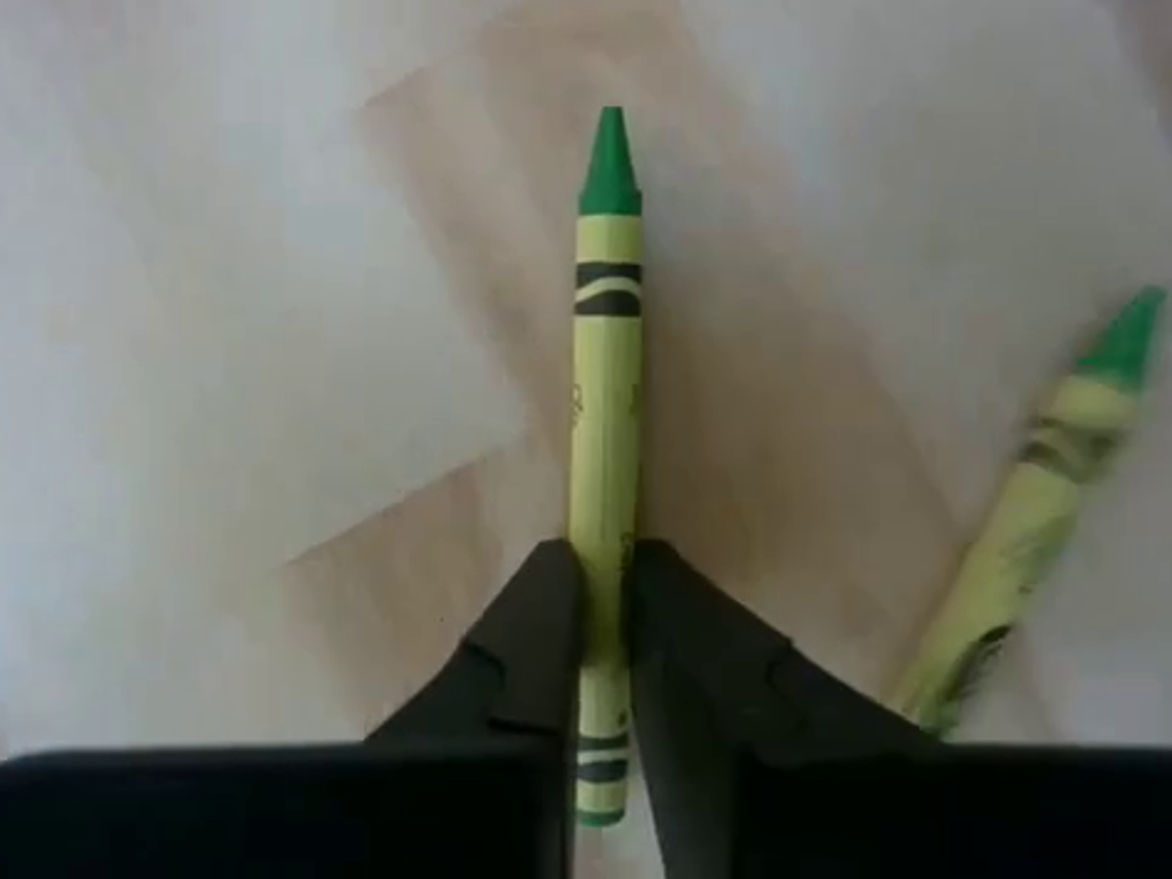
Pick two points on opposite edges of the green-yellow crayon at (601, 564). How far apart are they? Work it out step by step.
True size ~ 9.0 cm
Opposite edges: (595, 826), (613, 108)
Apparent size = sqrt((613 - 595)**2 + (826 - 108)**2) = 718 px
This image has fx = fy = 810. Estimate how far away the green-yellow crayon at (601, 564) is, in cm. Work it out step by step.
Distance = focal length * true size / apparent size = 810 * 9.0 / 718 = 10.2 cm
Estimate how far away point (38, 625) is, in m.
0.12
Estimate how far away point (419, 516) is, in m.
0.11
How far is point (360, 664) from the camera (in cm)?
11.4
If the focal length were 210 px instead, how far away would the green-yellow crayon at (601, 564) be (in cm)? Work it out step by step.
Distance = focal length * true size / apparent size = 210 * 9.0 / 718 = 2.6 cm
